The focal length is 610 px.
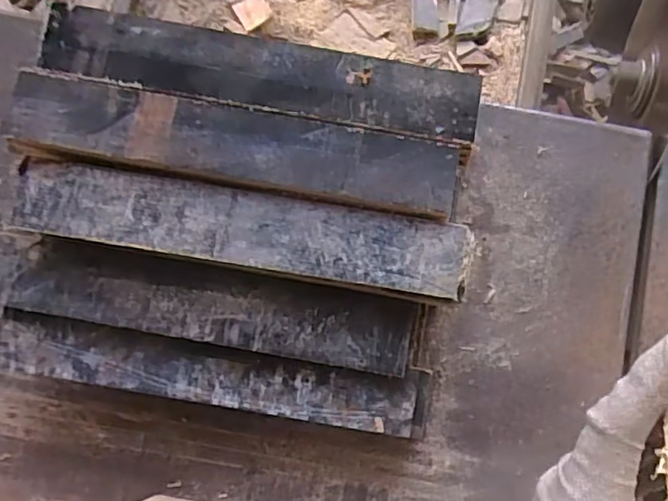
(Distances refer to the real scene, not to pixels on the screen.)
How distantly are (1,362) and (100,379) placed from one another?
8.9cm

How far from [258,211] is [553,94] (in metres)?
0.74

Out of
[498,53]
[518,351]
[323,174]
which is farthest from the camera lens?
[498,53]

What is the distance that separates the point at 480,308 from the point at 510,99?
25.2 cm

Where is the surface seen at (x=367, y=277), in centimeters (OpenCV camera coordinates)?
(3.0, 2.3, 51.5)

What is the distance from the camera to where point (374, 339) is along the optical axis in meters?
0.53

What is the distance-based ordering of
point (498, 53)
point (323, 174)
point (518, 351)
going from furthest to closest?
point (498, 53) → point (518, 351) → point (323, 174)

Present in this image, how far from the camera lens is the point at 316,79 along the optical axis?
53.5 cm

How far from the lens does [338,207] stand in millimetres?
528

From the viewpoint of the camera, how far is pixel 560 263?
0.59m

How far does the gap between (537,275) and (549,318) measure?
0.04 m

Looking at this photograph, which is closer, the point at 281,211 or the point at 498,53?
the point at 281,211

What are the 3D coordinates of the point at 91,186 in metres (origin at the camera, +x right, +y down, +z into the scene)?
(-0.200, -0.053, 0.554)

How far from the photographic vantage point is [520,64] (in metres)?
0.68

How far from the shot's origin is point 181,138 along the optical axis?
541 millimetres

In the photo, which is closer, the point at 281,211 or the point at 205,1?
the point at 281,211

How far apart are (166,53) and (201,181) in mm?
113

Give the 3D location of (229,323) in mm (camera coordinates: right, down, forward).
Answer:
(-89, 65, 554)

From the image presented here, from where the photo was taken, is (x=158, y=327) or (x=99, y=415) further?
(x=99, y=415)

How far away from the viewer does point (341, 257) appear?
1.709 feet

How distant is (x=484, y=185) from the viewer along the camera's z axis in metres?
0.61

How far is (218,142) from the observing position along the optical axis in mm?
538

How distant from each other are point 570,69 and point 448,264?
76.7 cm
